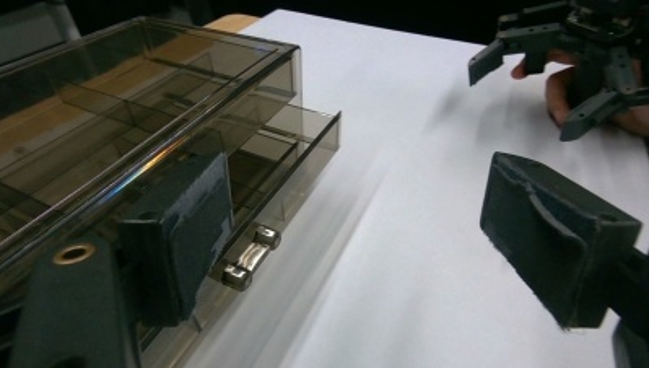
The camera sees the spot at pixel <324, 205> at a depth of 26.4 centimetres.
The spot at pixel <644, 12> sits 25.6 centimetres from the camera.
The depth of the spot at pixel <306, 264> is 22.5 centimetres.
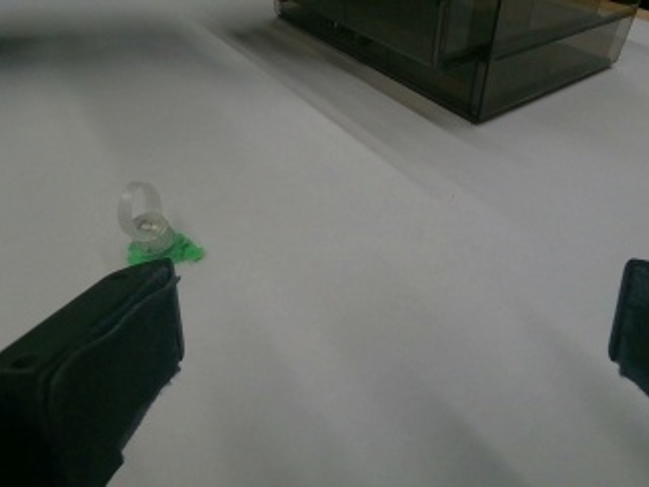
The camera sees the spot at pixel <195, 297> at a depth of 16.2 centimetres.
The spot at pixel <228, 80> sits 29.4 centimetres from the camera.
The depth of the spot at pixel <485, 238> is 17.5 centimetres.
